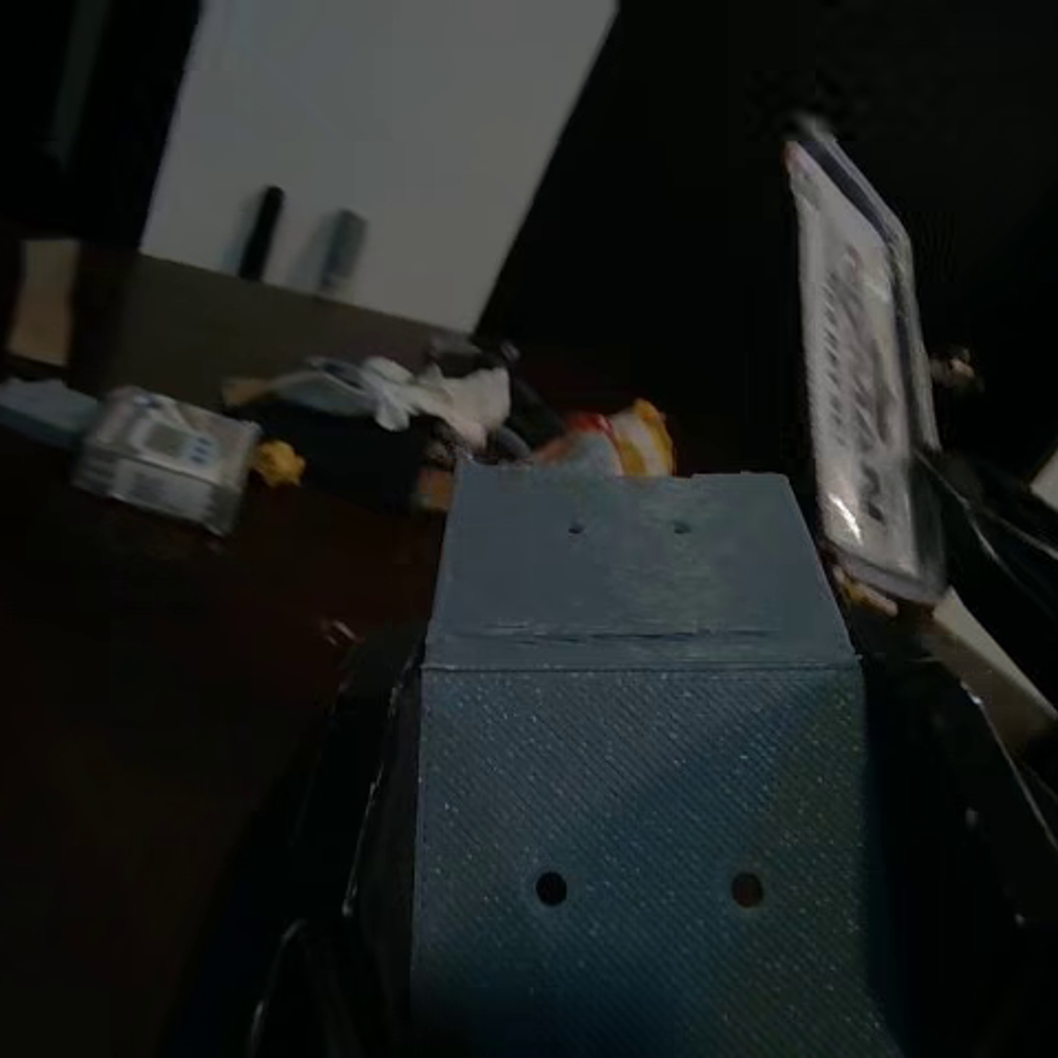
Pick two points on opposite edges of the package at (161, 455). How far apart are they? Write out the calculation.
Actual size ≈ 6.8 cm
Edge pixels: (89, 433), (246, 482)
Apparent size = √((246 − 89)² + (482 − 433)²) = 164 px
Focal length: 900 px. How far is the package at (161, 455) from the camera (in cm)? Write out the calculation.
Depth = focal length × actual size / apparent size = 900 × 6.8 / 164 = 37.3 cm
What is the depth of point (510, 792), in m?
0.09
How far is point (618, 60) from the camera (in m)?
0.89
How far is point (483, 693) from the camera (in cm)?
8.9
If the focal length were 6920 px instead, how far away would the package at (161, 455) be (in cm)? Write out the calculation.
Depth = focal length × actual size / apparent size = 6920 × 6.8 / 164 = 286.9 cm
